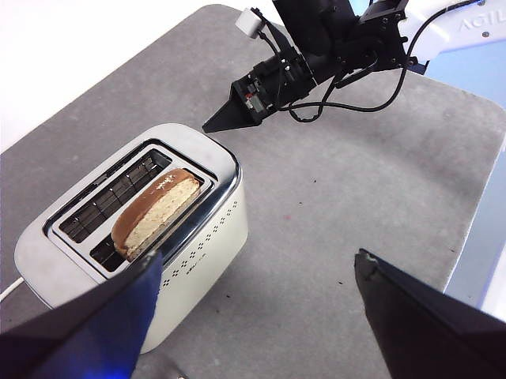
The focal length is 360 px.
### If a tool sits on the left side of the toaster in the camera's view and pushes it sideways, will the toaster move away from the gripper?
no

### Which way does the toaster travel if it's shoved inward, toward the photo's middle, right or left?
right

